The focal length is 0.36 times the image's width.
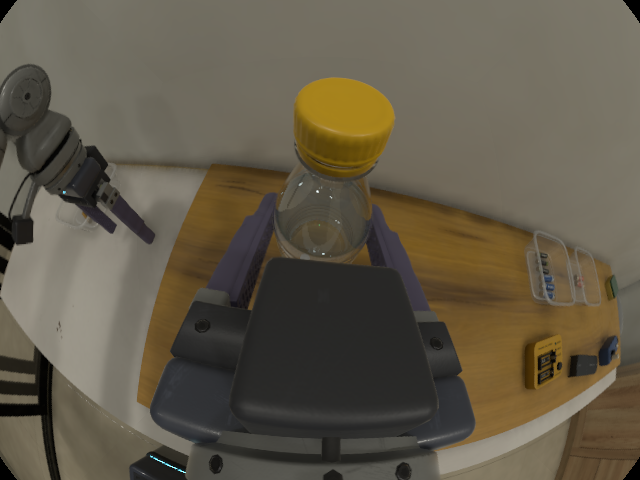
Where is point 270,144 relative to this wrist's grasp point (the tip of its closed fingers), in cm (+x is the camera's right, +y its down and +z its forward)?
(-7.1, -11.1, 13.6)

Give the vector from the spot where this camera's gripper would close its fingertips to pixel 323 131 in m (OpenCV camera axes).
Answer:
(-0.001, -0.005, -0.111)

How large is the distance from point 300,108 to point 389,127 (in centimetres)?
2.6

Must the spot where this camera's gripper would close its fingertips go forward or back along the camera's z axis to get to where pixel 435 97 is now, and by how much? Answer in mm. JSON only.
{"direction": "forward", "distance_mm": 30}

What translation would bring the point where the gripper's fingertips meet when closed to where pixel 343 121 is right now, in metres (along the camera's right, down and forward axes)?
(0.005, -0.009, -0.110)

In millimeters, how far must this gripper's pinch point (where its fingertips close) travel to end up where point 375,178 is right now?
199

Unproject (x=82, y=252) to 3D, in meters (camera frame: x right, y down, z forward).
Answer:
(-0.441, 0.023, 0.271)

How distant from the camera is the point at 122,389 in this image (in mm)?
197

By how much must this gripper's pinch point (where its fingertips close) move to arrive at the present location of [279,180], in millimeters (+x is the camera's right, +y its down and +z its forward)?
(-63, -67, 176)

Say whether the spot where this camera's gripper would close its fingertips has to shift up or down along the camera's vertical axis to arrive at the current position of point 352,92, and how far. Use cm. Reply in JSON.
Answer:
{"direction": "up", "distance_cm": 2.3}

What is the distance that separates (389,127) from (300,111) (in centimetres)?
2.5

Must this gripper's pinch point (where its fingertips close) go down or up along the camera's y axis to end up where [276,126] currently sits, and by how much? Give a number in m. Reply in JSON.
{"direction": "up", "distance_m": 0.123}

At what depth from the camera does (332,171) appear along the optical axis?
0.070 metres

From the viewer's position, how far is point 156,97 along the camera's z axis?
0.738ft

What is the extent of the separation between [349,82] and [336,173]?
0.032m

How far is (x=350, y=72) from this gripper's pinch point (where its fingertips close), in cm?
15.3

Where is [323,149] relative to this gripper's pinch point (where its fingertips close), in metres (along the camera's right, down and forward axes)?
(0.000, -0.002, -0.105)

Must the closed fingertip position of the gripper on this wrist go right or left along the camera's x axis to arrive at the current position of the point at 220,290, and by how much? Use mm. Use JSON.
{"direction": "left", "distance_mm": 38}

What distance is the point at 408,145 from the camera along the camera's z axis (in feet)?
0.876

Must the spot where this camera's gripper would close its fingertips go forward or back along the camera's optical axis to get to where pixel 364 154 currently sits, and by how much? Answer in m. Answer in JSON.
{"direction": "back", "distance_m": 0.104}
